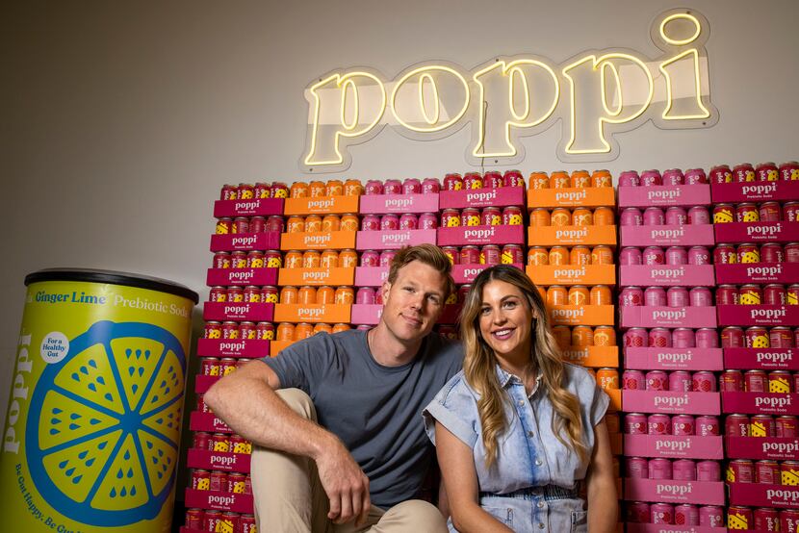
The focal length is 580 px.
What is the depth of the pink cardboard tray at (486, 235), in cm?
245.3
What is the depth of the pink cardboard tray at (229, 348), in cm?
265.4
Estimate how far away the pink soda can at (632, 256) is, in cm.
234.0
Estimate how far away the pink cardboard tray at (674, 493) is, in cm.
211.5
